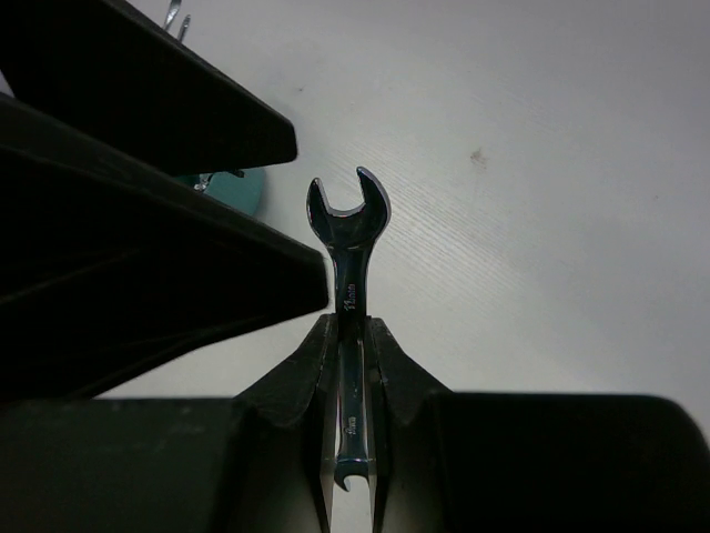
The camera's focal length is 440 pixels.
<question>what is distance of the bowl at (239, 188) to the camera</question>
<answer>0.37 m.</answer>
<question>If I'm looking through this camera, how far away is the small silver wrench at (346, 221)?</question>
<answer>0.13 m.</answer>
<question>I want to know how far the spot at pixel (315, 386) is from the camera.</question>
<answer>0.09 m.</answer>
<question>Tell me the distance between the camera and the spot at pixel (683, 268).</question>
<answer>0.32 m.</answer>
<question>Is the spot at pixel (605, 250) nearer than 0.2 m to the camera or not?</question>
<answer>No.</answer>
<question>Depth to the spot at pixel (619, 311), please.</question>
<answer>0.33 m.</answer>
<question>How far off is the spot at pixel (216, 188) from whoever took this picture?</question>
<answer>0.34 m.</answer>
